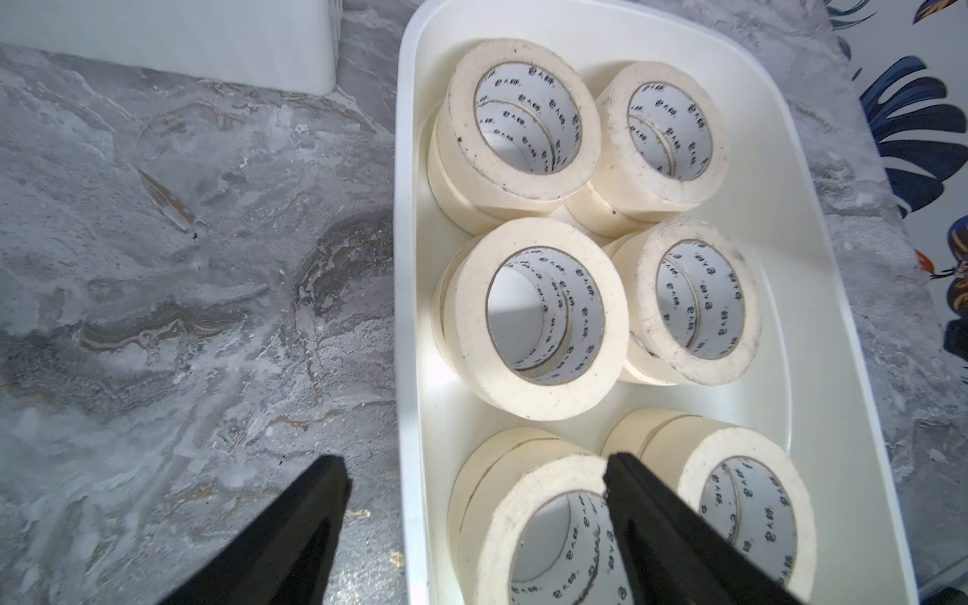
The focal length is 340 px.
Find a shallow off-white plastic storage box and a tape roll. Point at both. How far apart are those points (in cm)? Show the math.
Shallow off-white plastic storage box: pixel (801, 398), depth ≈ 27.9 cm
Tape roll: pixel (519, 129), depth ≈ 28.3 cm
Gap in the image plane ≈ 31.3 cm
Depth gap = 28.3 - 27.9 = 0.4 cm
Straight-line distance = sqrt(gap in the image plane^2 + depth gap^2) = sqrt(31.3^2 + 0.4^2) = 31.3 cm
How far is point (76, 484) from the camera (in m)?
0.190
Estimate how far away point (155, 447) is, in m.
0.202
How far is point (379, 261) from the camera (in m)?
0.258
